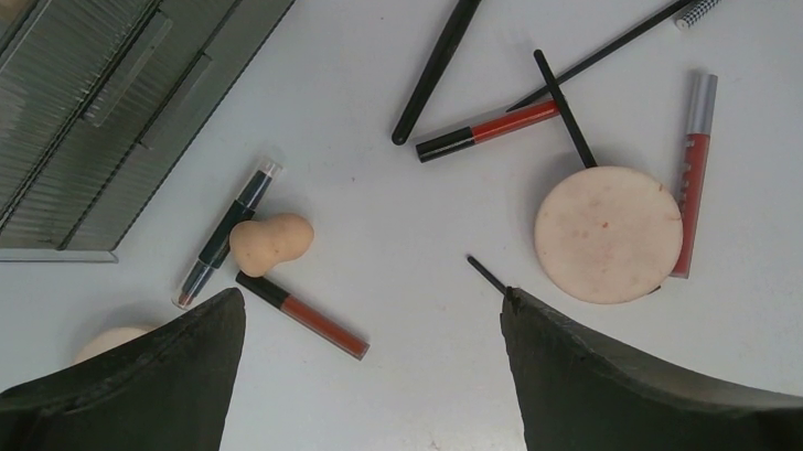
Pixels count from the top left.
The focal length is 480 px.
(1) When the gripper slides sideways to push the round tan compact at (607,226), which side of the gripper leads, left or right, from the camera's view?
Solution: right
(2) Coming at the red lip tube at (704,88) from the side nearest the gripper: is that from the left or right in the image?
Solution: left
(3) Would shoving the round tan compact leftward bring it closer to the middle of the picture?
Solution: yes
